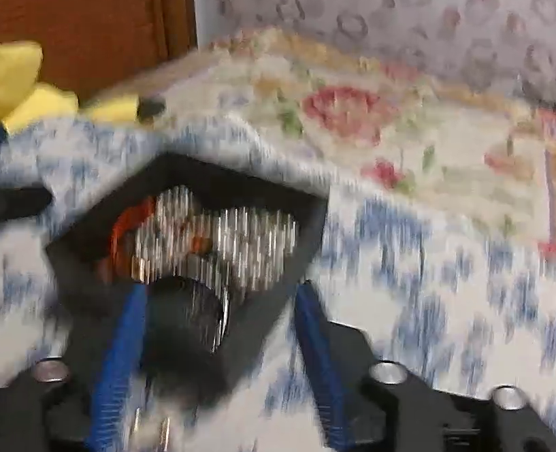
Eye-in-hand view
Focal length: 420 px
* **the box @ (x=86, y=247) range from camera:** 250 mm.
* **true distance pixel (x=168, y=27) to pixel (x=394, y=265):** 1287 mm.
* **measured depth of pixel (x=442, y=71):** 1832 mm.
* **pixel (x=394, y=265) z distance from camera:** 292 mm.
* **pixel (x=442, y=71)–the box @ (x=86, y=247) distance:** 1986 mm.
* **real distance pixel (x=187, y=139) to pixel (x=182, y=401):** 624 mm.
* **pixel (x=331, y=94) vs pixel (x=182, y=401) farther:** Pixel (x=331, y=94).
